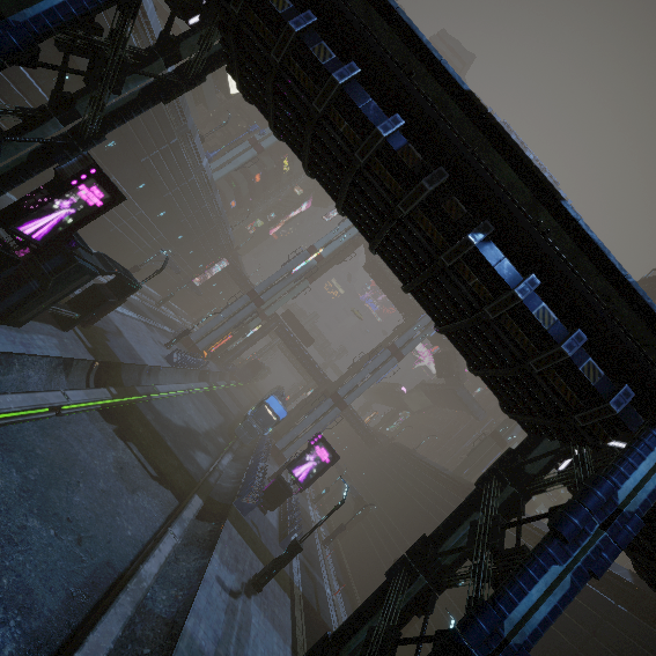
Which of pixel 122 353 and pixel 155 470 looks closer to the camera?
pixel 155 470

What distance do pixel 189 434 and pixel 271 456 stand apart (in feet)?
56.7

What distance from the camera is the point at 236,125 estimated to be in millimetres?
58731

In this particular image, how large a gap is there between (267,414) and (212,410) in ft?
18.6

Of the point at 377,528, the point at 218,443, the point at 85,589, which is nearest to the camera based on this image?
the point at 85,589

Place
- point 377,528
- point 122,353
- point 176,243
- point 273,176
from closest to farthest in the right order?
point 122,353 → point 377,528 → point 176,243 → point 273,176

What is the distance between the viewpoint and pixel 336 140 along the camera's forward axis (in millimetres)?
7649

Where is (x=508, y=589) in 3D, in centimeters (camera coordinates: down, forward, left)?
(435, 625, -301)

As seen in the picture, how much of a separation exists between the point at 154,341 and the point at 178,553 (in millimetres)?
20191

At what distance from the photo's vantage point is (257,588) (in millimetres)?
15798

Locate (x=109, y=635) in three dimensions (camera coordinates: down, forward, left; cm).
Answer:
(713, 879, 507)

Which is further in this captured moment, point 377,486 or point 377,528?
point 377,486

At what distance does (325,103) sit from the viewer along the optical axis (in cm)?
722

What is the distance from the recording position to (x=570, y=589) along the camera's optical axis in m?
6.31

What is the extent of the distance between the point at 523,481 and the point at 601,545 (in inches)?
104

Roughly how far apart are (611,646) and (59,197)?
91.3ft

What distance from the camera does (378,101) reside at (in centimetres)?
734

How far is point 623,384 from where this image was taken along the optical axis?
22.6 ft

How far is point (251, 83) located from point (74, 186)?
638cm

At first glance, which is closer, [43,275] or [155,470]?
[43,275]

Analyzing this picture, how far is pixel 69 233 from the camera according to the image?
41.4 feet

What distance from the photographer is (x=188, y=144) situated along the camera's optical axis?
32.7 meters

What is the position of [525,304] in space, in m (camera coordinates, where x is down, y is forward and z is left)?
(-0.45, 6.94, -3.73)
